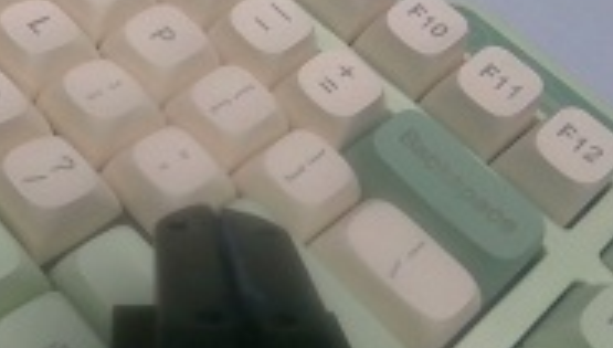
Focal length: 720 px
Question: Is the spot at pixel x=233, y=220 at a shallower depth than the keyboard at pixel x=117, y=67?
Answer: yes

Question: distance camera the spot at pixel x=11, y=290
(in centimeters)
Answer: 9.8 cm

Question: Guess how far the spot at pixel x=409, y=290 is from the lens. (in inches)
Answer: 4.8 in

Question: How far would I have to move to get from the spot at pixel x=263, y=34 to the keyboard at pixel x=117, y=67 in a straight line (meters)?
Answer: 0.030 m

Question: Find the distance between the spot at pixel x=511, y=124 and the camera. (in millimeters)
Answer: 151 mm

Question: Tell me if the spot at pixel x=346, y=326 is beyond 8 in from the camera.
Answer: no

